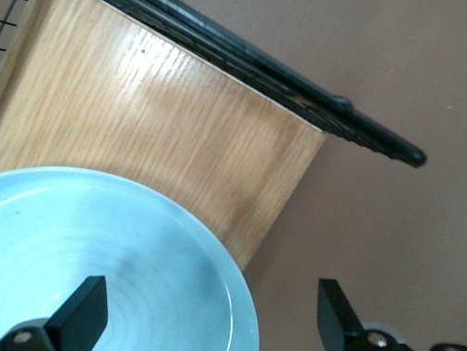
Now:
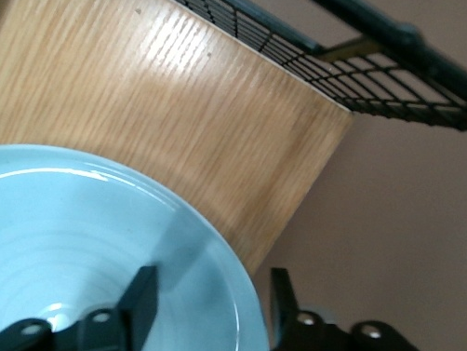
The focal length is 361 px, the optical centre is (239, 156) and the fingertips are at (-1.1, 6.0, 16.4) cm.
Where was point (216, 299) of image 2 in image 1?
[213, 292]
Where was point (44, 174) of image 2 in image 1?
[63, 190]
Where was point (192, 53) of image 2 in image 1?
[188, 85]
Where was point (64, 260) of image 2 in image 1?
[82, 261]
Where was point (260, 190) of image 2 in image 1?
[248, 198]
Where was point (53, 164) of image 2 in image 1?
[71, 181]
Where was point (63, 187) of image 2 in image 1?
[81, 200]
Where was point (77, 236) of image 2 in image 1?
[93, 241]
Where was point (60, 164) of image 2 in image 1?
[77, 181]
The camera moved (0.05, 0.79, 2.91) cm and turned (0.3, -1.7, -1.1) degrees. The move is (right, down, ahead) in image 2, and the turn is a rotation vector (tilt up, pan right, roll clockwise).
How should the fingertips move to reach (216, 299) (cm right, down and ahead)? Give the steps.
Match in image 1: (213, 292)
Lens distortion: small
Without the rotation = (213, 292) rotated by (-0.3, 1.7, 1.1) degrees = (221, 293)
Parallax in y = 293 - 299 = -6 px, too small to triangulate
Estimated depth ~ 15.9 cm
Right of the camera = (x - centre x) * depth / focal length = (216 - 239) * 15.9 / 361 = -1.0 cm
Down from the camera = (y - centre y) * depth / focal length = (299 - 156) * 15.9 / 361 = 6.3 cm
Offset = (right, down, depth) - fingertips = (-1.0, 6.3, 15.9) - (-1.1, 6.0, 16.4) = (0.1, 0.3, -0.5) cm
Between the fingers? yes
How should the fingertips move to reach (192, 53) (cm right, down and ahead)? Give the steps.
Match in image 1: (188, 85)
Lens distortion: small
Without the rotation = (188, 85) rotated by (-0.3, 1.7, 1.1) degrees = (200, 86)
Parallax in y = 86 - 53 = 33 px
Pixels from centre = 86 - 156 = -70 px
Depth = (focal length * move down - pixels from centre * move ahead) / parallax = (361 * 0.79 - (-70) * 2.91) / 33 = (285.19 - (-203.7)) / 33 = 488.89 / 33 = 14.8 cm
Right of the camera = (x - centre x) * depth / focal length = (192 - 239) * 14.8 / 361 = -1.9 cm
Down from the camera = (y - centre y) * depth / focal length = (53 - 156) * 14.8 / 361 = -4.2 cm
Offset = (right, down, depth) - fingertips = (-1.9, -4.2, 14.8) - (-1.1, 6.0, 16.4) = (-0.8, -10.2, -1.6) cm
Between the fingers? no
